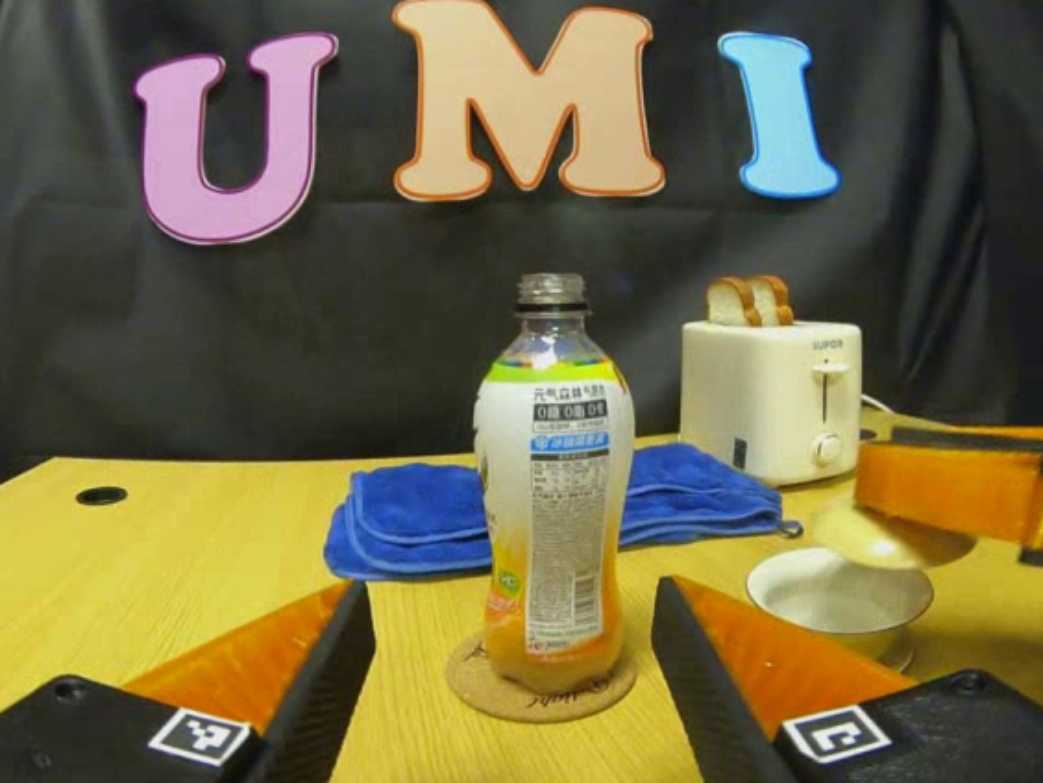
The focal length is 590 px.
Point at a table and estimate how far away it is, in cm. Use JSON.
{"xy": [73, 580], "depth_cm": 27.0}
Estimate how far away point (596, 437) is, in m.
0.191
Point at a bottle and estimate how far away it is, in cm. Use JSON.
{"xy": [553, 497], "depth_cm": 19.0}
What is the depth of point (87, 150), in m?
0.569
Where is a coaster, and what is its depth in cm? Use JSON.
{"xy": [539, 709], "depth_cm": 19.5}
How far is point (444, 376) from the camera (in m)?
0.701
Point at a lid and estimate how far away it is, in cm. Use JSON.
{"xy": [897, 537], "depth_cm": 17.9}
